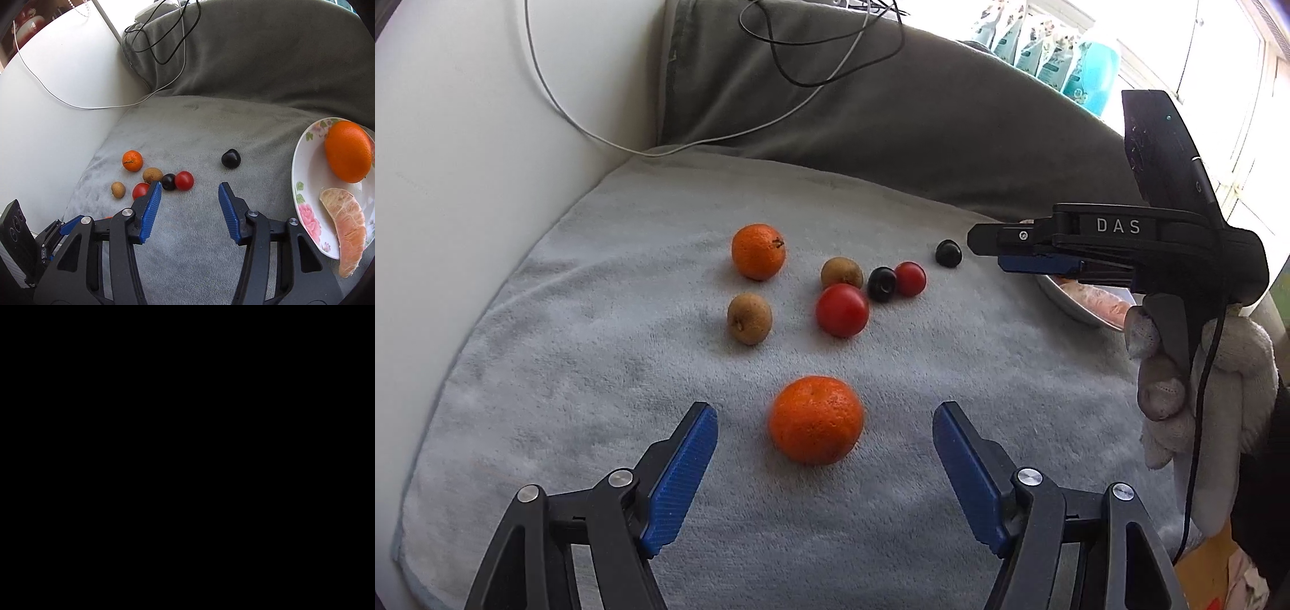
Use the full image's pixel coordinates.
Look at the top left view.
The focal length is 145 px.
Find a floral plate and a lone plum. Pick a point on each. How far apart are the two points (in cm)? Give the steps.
Floral plate: pixel (304, 188), depth ≈ 11.0 cm
Lone plum: pixel (230, 158), depth ≈ 17.4 cm
Difference in the image plane ≈ 7.5 cm
Depth difference = 17.4 − 11.0 = 6.4 cm
Straight-line distance = √(difference in the image plane² + depth difference²) = √(7.5² + 6.4²) = 9.9 cm
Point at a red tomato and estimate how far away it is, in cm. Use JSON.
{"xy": [184, 180], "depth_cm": 17.9}
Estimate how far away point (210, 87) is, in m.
0.29
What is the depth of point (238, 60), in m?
0.21
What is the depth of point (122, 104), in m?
0.38
